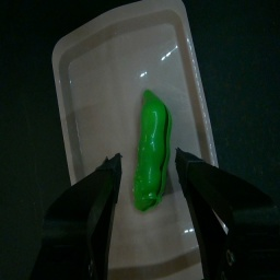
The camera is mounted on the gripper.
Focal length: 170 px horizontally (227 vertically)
Give me the depth of the surface at (35, 241).
[A] 87 mm [B] 43 mm [C] 178 mm
[C]
Need depth of the surface at (186, 148) from the camera.
[A] 164 mm [B] 99 mm
[A]
What's the distance to the surface at (177, 187) from the camera position?
[A] 79 mm [B] 163 mm
[B]
Distance between the surface at (117, 244) and the surface at (173, 180) please
[A] 47 mm [B] 71 mm
[B]
How far away does the surface at (117, 244) sit from the point where this was shot?
[A] 21 mm [B] 165 mm [C] 83 mm [D] 42 mm
[B]
Find the real distance, not the image one, between the surface at (186, 148) and the surface at (35, 241).
[A] 36 mm [B] 171 mm [C] 79 mm [D] 17 mm
[B]
Along the viewing direction, how far away is the surface at (173, 180)?
[A] 163 mm [B] 83 mm [C] 629 mm [D] 320 mm
[A]
